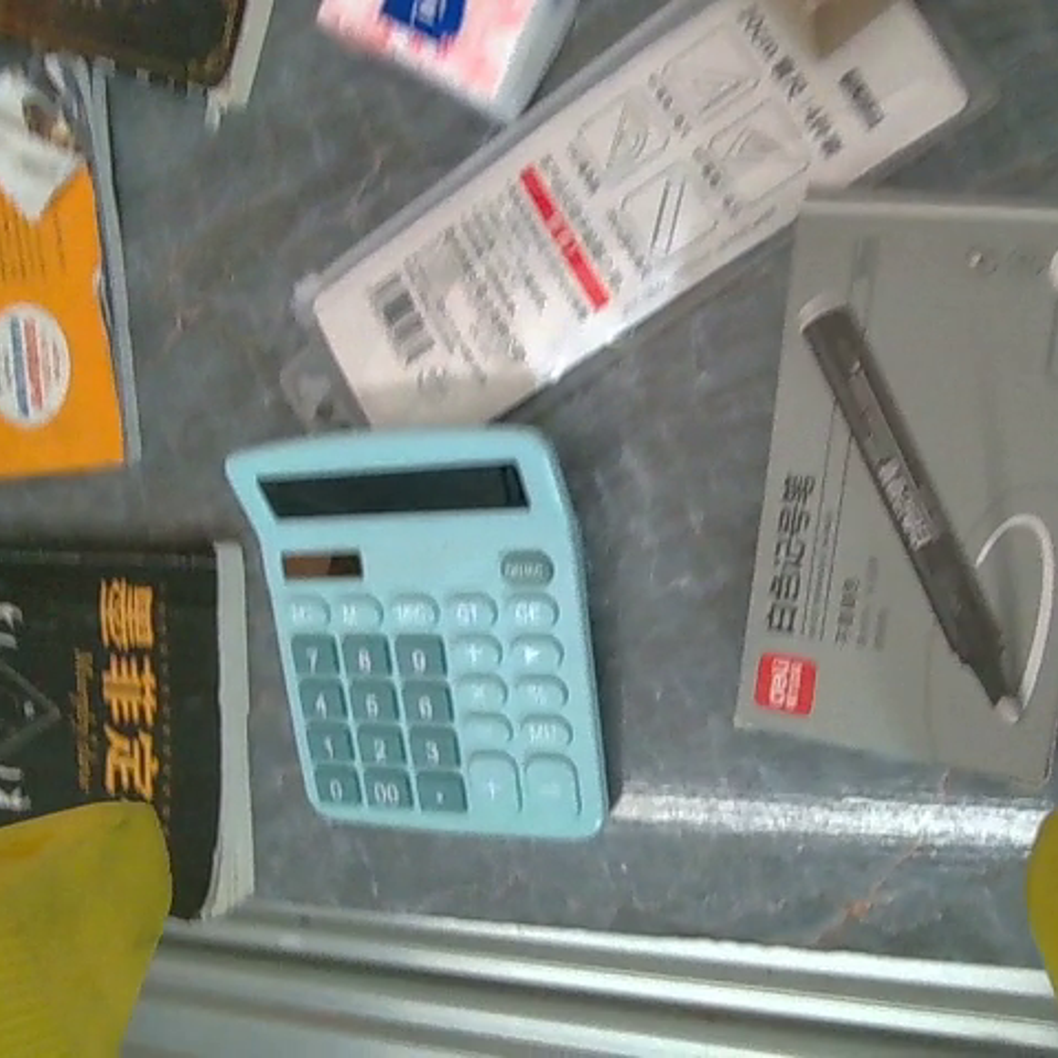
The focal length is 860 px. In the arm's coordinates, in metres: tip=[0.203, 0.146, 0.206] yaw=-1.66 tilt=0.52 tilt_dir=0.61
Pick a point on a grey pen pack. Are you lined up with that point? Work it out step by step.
Grey pen pack: at (940, 497)
Spot straight below the gripper: (789, 618)
Error right in the image ≈ 0.038 m
Error up in the image ≈ 0.035 m
Image right, in the arm's axes = (cos(yaw), sin(yaw)) = (cos(-1.66), sin(-1.66)) = (-0.089, -0.996)
Image up, in the arm's axes = (-sin(yaw), cos(yaw)) = (0.996, -0.089)
Move = error right * image right + error up * image up = 0.038 * (-0.089, -0.996) + 0.035 * (0.996, -0.089) = (0.031, -0.041) m
Target = tip + move = (0.203, 0.146) + (0.031, -0.041) = (0.234, 0.105) m
Distance to move = sqrt(0.031^2 + (-0.041)^2) = 0.051 m
Lined up (within 0.02 m)? 0.051 >= 0.02, so no
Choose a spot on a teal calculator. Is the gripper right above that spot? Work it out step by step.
Teal calculator: at (433, 629)
Spot straight below the gripper: (789, 618)
Error right in the image ≈ -0.121 m
Error up in the image ≈ -0.013 m
Image right, in the arm's axes = (cos(yaw), sin(yaw)) = (cos(-1.66), sin(-1.66)) = (-0.089, -0.996)
Image up, in the arm's axes = (-sin(yaw), cos(yaw)) = (0.996, -0.089)
Move = error right * image right + error up * image up = -0.121 * (-0.089, -0.996) + (-0.013) * (0.996, -0.089) = (-0.002, 0.122) m
Target = tip + move = (0.203, 0.146) + (-0.002, 0.122) = (0.201, 0.268) m
Distance to move = sqrt((-0.002)^2 + 0.122^2) = 0.122 m
Lined up (within 0.02 m)? 0.122 >= 0.02, so no
